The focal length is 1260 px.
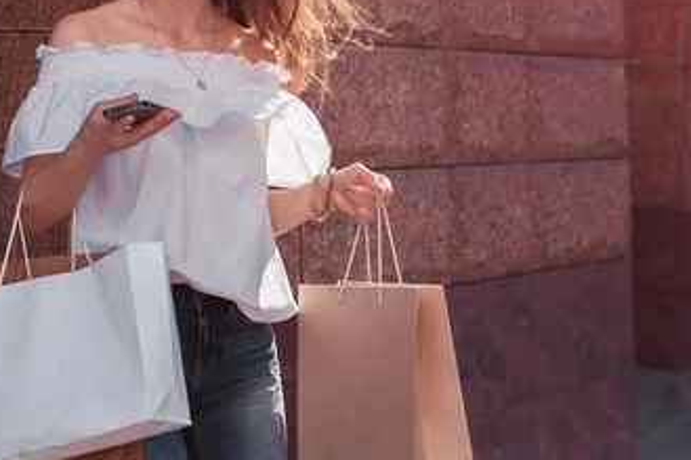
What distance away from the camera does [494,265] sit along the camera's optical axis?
168 inches

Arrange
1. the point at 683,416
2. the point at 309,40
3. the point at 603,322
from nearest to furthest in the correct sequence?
the point at 309,40 < the point at 603,322 < the point at 683,416

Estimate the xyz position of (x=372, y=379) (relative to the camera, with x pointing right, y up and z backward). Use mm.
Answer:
(52, -284, -2424)

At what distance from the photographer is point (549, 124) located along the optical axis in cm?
450

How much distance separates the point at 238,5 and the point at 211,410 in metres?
0.86

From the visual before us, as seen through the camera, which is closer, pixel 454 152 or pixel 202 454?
pixel 202 454

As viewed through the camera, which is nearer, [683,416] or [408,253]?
[408,253]

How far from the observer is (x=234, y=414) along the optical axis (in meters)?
2.43

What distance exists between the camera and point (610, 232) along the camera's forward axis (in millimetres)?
4811

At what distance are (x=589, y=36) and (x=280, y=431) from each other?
2.66 metres

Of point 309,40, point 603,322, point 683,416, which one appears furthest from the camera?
point 683,416

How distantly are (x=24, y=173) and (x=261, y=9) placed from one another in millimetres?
652

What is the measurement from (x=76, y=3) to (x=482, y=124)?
138cm

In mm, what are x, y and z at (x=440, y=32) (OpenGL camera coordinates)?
(307, 640, -4060)

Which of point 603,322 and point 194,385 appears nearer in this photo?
point 194,385

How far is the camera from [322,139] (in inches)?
106

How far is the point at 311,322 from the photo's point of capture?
248cm

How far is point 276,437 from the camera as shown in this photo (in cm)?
248

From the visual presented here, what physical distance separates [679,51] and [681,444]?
6.71 feet

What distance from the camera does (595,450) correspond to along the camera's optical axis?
4749 mm

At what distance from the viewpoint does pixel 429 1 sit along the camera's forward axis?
402 cm

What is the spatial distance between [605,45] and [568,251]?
2.68 ft

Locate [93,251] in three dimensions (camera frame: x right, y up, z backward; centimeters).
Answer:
(-47, -4, -238)
